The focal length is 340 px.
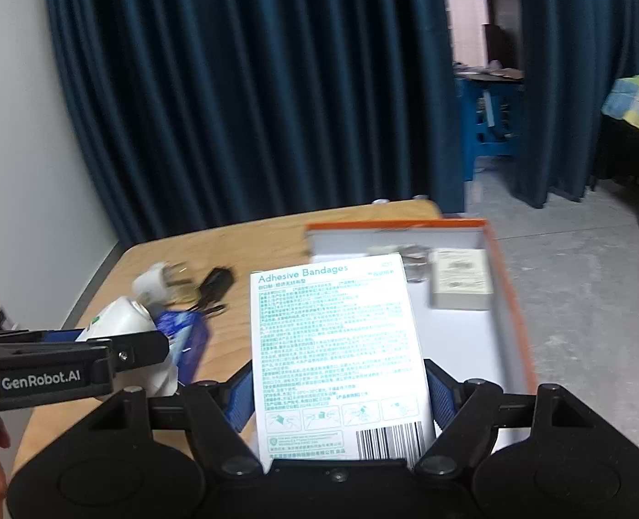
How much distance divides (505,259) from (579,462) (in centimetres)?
107.4

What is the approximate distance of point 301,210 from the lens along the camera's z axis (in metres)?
1.227

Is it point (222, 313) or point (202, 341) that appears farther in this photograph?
point (222, 313)

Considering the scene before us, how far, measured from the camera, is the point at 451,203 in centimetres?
115.3

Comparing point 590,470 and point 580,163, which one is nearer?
point 590,470

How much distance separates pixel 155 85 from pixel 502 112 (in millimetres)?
1408

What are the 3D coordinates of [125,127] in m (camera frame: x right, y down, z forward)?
(-0.682, -0.470, 0.988)

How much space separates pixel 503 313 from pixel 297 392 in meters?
0.256

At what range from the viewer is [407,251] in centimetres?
39.3

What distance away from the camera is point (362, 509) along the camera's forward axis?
43 mm

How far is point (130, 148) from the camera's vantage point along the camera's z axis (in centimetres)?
102.4

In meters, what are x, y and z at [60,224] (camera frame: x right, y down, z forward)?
(-1.029, -0.160, 1.058)

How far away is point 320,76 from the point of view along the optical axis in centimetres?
96.0

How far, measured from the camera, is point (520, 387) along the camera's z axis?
22.3cm

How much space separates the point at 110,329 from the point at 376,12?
3.629 ft

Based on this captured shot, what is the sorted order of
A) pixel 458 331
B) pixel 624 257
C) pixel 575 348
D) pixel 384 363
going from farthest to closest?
pixel 624 257, pixel 575 348, pixel 458 331, pixel 384 363

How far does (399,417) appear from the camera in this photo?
0.106 meters

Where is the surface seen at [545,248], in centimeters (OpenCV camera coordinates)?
(75.8, -5.2, 96.6)

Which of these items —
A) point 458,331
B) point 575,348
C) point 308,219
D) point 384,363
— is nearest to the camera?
point 384,363

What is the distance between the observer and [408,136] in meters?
1.076

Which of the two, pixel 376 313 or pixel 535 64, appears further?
pixel 535 64

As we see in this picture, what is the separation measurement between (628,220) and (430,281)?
1.353 meters

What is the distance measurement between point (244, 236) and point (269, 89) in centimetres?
65.9
